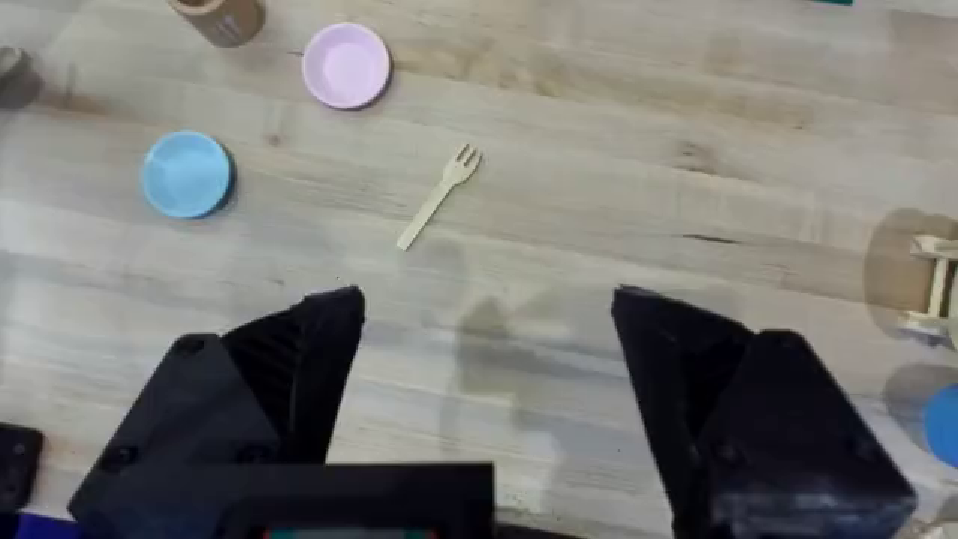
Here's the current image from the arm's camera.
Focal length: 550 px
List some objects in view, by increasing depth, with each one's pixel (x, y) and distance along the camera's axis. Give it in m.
1. wooden fork: [464, 163]; 0.492 m
2. blue round object: [186, 174]; 0.497 m
3. pink plate: [346, 65]; 0.501 m

